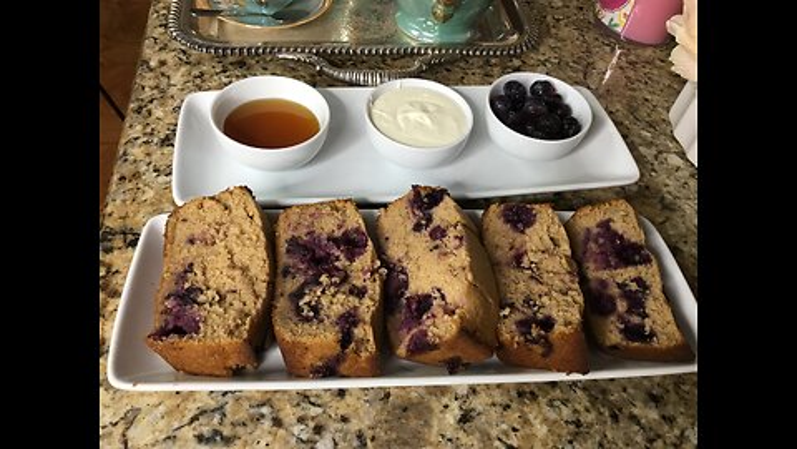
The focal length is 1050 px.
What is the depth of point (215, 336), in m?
0.61
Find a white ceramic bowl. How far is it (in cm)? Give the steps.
Pixel: (263, 93)
Opposite edges: (211, 112), (327, 130)
Apparent size = √((327 − 211)² + (130 − 112)²) = 117 px
Actual size ≈ 8.5 cm
Distance from the camera = focal length × actual size ÷ apparent size = 1050 × 8.5 ÷ 117 = 76.3 cm
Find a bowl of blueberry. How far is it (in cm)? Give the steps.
Pixel: (537, 115)
Opposite edges: (487, 103), (588, 128)
Apparent size = √((588 − 487)² + (128 − 103)²) = 104 px
Actual size ≈ 7.6 cm
Distance from the camera = focal length × actual size ÷ apparent size = 1050 × 7.6 ÷ 104 = 76.7 cm
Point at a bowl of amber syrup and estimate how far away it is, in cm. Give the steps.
Pixel: (269, 122)
Opposite edges: (211, 117), (327, 127)
Apparent size = √((327 − 211)² + (127 − 117)²) = 116 px
Actual size ≈ 8.4 cm
Distance from the camera = focal length × actual size ÷ apparent size = 1050 × 8.4 ÷ 116 = 76.0 cm
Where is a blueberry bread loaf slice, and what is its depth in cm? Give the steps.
Pixel: (215, 285)
Opposite edges: (201, 373), (229, 188)
Apparent size = √((229 − 201)² + (373 − 188)²) = 187 px
Actual size ≈ 11.3 cm
Distance from the camera = focal length × actual size ÷ apparent size = 1050 × 11.3 ÷ 187 = 63.4 cm
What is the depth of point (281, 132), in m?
0.75
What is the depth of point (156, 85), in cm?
82.2
